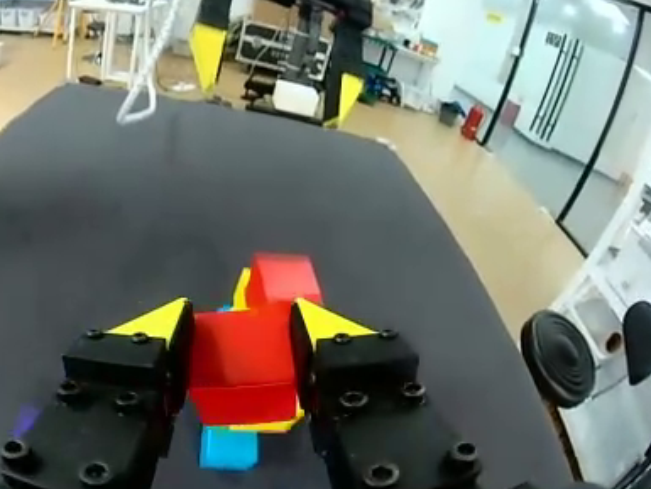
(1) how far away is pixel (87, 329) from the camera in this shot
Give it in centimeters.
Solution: 22.1
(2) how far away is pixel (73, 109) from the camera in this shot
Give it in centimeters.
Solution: 43.2
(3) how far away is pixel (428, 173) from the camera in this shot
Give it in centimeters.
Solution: 283.9
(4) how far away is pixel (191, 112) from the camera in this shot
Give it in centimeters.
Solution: 54.7
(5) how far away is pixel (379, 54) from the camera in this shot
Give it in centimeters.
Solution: 390.1
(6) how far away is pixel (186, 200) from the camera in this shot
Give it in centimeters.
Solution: 37.9
